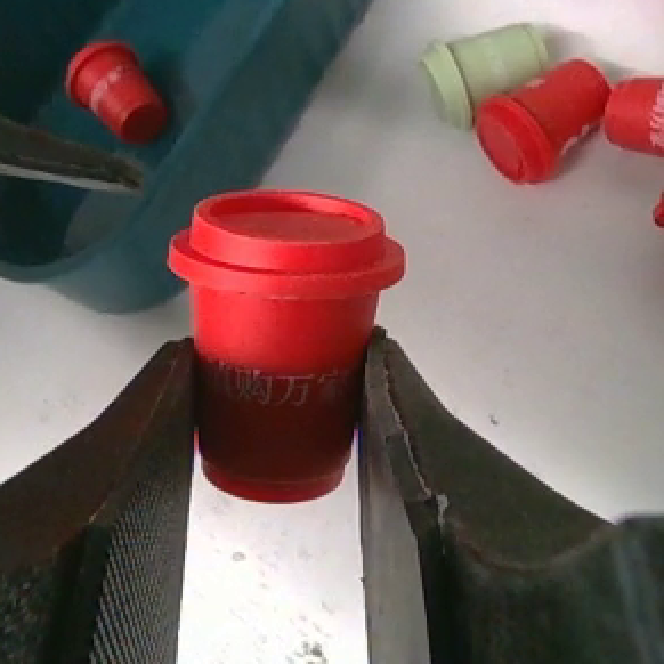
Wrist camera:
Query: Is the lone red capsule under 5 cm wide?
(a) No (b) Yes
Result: (b) Yes
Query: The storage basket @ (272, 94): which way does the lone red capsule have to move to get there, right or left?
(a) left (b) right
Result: (b) right
